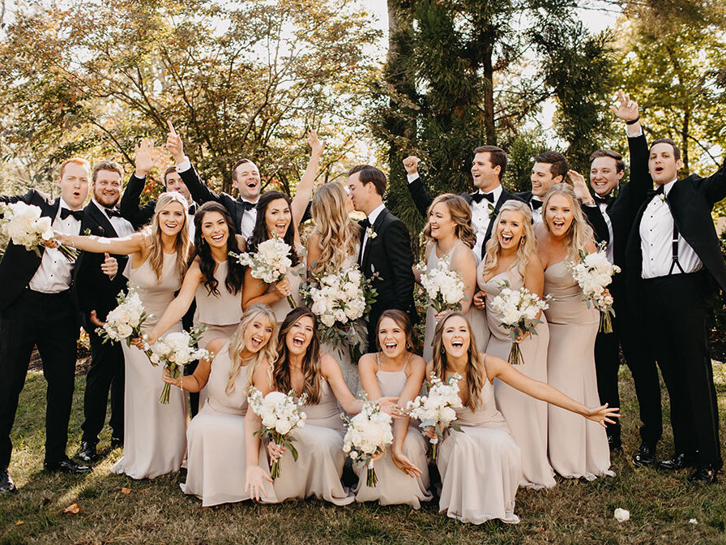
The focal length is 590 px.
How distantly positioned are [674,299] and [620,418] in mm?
1950

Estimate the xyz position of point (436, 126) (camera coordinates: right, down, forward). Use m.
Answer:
(1.21, -2.40, 9.82)

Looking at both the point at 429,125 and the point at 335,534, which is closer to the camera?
the point at 335,534

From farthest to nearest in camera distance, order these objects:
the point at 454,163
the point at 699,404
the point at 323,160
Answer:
the point at 323,160, the point at 454,163, the point at 699,404

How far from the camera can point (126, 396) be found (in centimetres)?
503

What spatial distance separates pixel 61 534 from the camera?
399cm

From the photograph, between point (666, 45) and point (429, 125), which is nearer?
point (429, 125)

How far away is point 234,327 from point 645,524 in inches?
135

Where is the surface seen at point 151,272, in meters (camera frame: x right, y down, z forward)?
(-1.75, 0.00, 4.93)

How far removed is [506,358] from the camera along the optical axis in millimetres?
4829

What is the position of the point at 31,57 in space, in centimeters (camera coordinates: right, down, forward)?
(-512, -331, 916)

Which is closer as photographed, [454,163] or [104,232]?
[104,232]

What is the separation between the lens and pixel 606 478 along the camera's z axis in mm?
4805

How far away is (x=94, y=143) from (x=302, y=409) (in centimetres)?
797

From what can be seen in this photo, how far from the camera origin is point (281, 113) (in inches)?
434

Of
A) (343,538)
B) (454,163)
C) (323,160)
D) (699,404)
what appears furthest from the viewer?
(323,160)

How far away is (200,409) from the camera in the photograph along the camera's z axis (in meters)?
4.80

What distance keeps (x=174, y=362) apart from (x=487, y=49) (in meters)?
7.96

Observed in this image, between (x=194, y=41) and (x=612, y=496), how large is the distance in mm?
9280

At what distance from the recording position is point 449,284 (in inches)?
176

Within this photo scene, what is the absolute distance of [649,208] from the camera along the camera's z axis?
4.97m

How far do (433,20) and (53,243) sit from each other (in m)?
7.32

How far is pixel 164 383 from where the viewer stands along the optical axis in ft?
16.3
